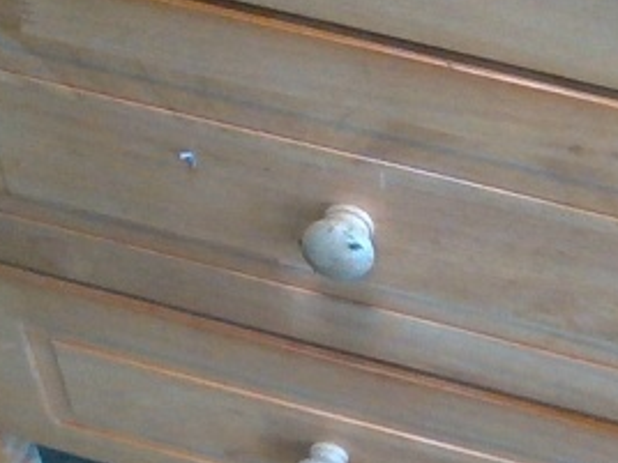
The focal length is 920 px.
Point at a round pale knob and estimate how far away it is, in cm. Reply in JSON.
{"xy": [340, 249], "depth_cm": 31.0}
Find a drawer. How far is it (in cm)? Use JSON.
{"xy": [190, 399], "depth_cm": 43.1}
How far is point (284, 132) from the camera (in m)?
0.300
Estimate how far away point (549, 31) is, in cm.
25.1
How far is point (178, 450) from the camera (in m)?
0.470
